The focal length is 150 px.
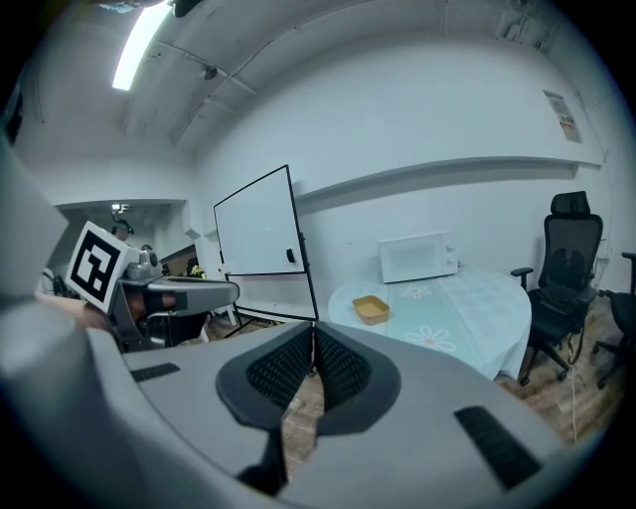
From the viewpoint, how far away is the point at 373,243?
1.202 meters

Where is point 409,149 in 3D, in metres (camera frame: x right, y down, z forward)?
(0.641, -0.714, 0.832)

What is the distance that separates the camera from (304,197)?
52.73 inches

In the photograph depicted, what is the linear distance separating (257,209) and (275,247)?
394mm

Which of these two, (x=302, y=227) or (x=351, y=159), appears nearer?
(x=351, y=159)

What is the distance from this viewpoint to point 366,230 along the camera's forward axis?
1210 millimetres

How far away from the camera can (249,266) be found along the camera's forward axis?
1459 mm

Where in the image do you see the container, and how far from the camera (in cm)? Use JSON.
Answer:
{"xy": [371, 310], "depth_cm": 59.4}

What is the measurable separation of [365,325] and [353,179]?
3.266ft

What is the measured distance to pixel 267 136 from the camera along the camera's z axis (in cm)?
131.2

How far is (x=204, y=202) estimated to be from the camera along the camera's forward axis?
2.002 metres

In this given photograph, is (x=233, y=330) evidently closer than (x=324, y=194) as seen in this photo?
No

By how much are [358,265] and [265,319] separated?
1539 millimetres

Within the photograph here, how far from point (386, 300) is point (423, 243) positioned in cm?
38.1

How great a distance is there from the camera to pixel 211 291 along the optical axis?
141mm

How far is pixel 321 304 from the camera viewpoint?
151.8cm

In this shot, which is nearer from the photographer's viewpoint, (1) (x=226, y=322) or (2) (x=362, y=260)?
(2) (x=362, y=260)

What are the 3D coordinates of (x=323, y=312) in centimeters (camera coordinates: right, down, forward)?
(5.7, 64.6, 152.5)
